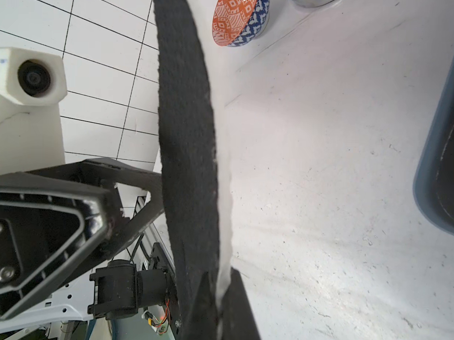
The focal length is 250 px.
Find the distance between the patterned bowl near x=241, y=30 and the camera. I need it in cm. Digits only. 36.4
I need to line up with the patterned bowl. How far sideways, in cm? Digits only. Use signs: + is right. 2.7
